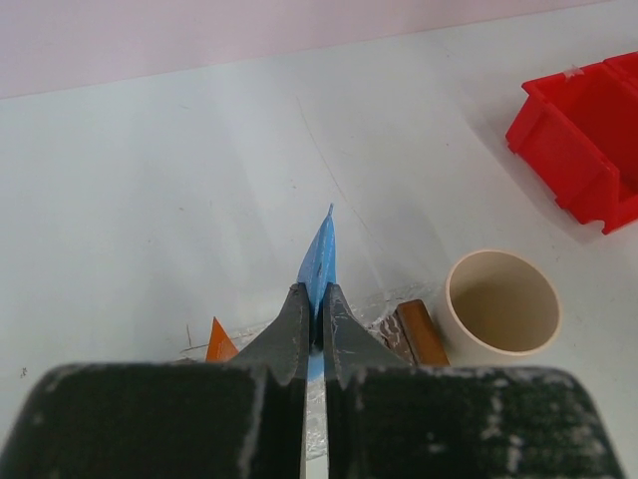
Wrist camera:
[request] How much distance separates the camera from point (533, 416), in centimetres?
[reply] approx. 3.2 cm
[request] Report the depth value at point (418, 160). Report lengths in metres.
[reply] approx. 0.472 m
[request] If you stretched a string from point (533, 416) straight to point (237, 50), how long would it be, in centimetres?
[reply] approx. 60.4 cm
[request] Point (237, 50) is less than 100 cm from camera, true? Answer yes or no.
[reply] yes
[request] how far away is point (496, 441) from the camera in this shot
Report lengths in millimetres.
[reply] approx. 31 mm
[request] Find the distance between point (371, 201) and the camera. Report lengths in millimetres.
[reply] approx. 438 mm
